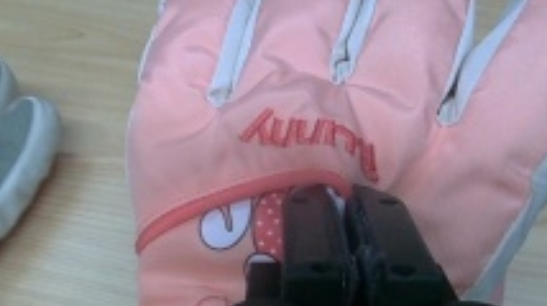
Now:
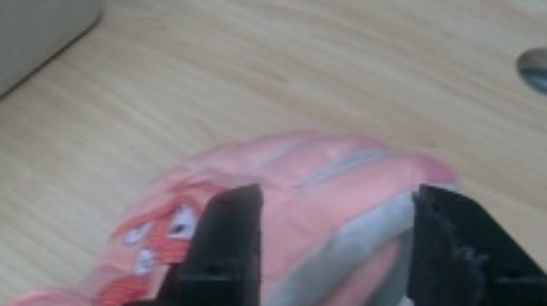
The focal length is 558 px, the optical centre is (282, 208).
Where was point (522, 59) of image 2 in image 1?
out of view
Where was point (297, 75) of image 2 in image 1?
out of view
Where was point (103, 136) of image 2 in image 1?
out of view
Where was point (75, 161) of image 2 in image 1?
out of view
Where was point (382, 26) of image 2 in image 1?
out of view
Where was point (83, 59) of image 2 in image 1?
out of view
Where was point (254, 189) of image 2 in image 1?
moved
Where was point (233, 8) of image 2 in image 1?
out of view
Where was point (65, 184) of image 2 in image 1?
out of view
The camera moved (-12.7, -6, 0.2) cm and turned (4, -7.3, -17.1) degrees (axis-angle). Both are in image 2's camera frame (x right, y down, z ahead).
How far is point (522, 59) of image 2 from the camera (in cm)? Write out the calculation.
Match in image 1: out of view, so can't triangulate
Depth by eye ≈ 36.1 cm
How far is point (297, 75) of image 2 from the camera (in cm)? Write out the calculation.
Match in image 1: out of view, so can't triangulate
Depth by eye ≈ 34.3 cm
